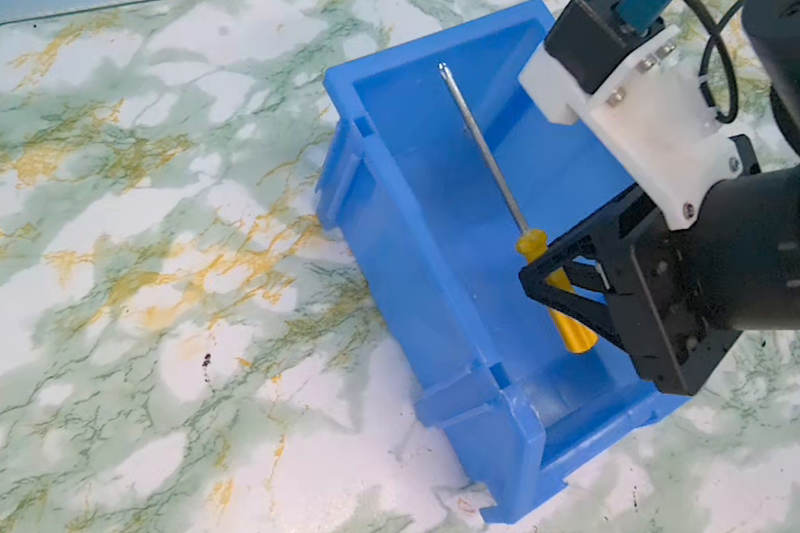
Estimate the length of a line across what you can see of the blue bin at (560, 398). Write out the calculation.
Physical size ≈ 24.0 cm
Opposite edges: (400, 46), (600, 451)
Size in pixels = sqrt((600 - 400)^2 + (451 - 46)^2) = 452 px
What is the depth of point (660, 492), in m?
0.412
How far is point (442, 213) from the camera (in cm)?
44.0
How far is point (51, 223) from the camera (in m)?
0.382
